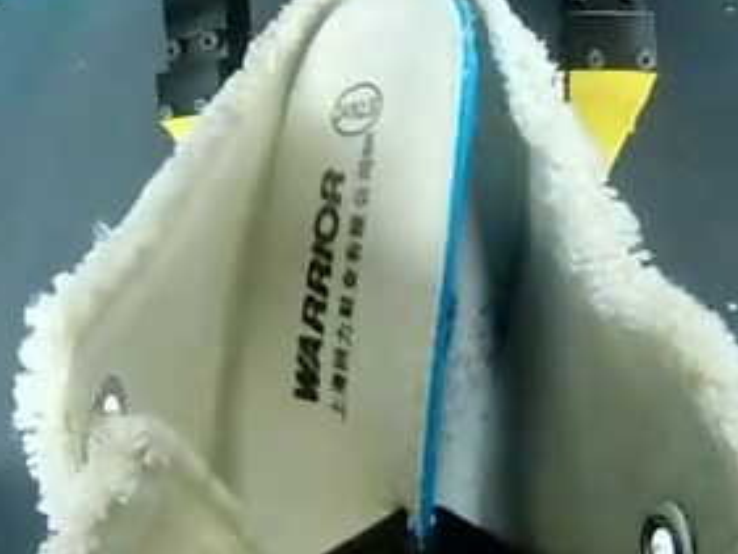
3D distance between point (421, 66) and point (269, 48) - 1.5 in
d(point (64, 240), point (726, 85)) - 9.5 in
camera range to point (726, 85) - 5.3 in
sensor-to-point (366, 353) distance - 4.1 in
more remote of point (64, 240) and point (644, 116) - point (64, 240)
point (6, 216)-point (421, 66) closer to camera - point (421, 66)
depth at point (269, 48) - 4.8 in
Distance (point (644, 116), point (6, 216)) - 10.2 in
